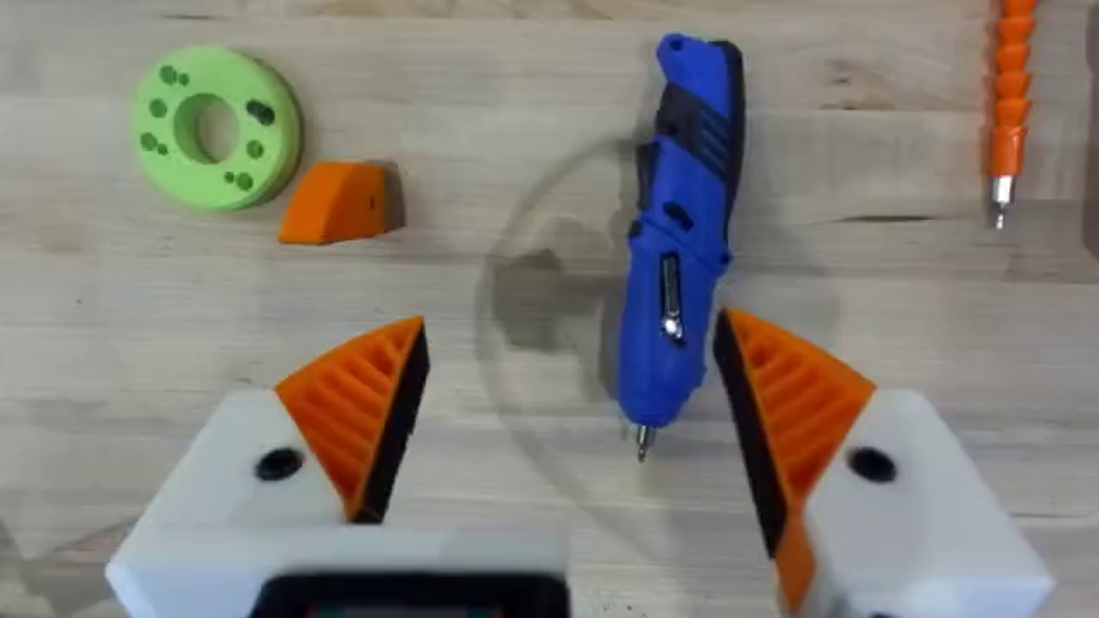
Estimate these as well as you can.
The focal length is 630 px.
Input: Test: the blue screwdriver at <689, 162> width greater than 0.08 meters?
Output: Nope
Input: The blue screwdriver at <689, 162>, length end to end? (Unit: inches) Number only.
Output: 8
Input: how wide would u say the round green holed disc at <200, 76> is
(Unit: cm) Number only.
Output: 9
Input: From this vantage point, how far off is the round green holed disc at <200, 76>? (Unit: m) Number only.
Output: 0.34
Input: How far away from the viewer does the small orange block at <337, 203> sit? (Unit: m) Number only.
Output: 0.30
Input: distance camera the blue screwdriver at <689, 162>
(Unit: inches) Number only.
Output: 12
